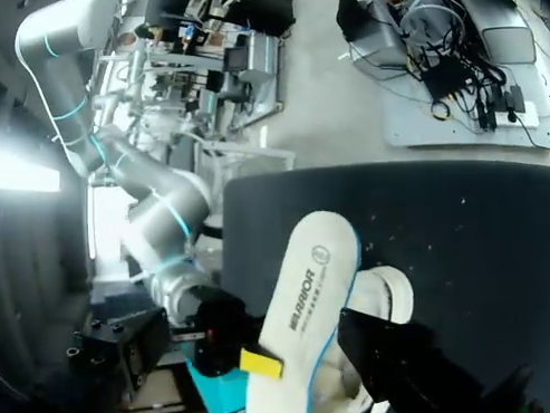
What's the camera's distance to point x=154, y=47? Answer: 1.46 metres or so.
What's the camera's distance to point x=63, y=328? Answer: 2.47 metres or so.
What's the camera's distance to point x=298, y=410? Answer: 0.14 metres or so.
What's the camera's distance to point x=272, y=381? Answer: 0.17 metres or so.
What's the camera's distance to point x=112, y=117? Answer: 1.04 metres or so.
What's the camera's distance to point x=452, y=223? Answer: 0.20 metres or so.
